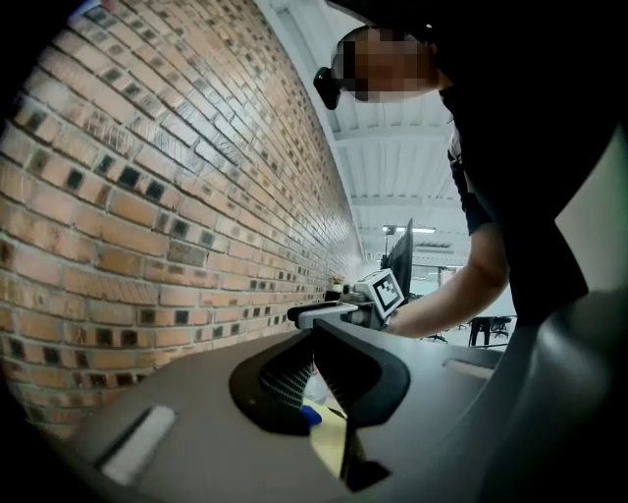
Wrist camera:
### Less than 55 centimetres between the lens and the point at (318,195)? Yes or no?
No.

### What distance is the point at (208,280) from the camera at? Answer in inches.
The point at (208,280) appears at a camera distance of 16.3 inches.

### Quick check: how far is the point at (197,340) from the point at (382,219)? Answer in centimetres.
The segment joining the point at (197,340) and the point at (382,219) has a length of 425.1 centimetres.

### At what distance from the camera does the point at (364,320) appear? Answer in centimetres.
In camera coordinates, the point at (364,320) has a depth of 22.4 centimetres.

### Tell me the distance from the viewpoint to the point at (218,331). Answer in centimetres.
In camera coordinates, the point at (218,331) has a depth of 43.9 centimetres.

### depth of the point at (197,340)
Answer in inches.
The point at (197,340) has a depth from the camera of 14.2 inches.

